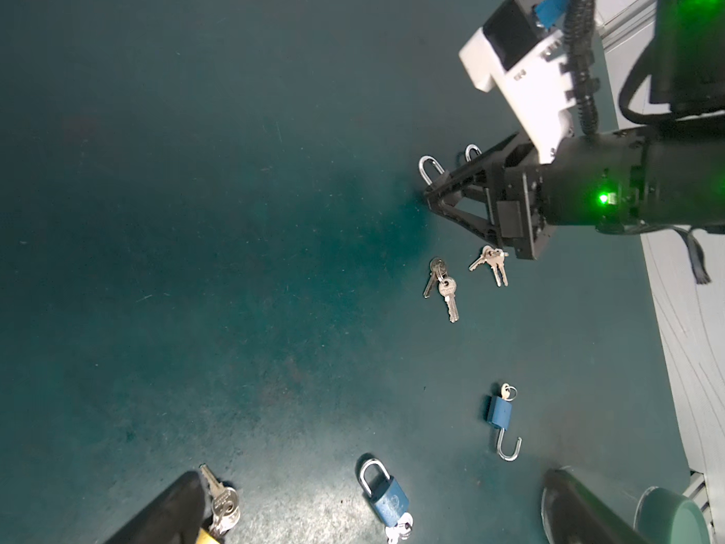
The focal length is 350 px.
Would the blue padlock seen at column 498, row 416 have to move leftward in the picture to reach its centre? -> Yes
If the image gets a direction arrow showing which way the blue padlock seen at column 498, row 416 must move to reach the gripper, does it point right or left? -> Left
